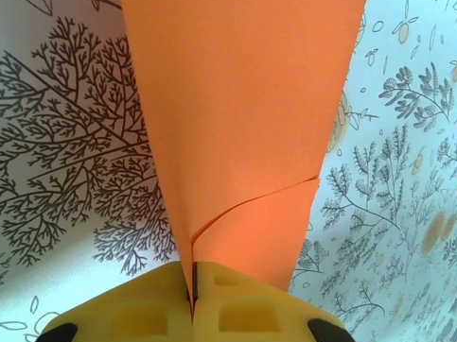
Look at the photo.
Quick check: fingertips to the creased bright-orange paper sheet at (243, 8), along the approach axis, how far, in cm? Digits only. 3.5
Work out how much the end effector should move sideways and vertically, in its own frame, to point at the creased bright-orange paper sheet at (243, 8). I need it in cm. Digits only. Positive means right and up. [1.4, 6.2]
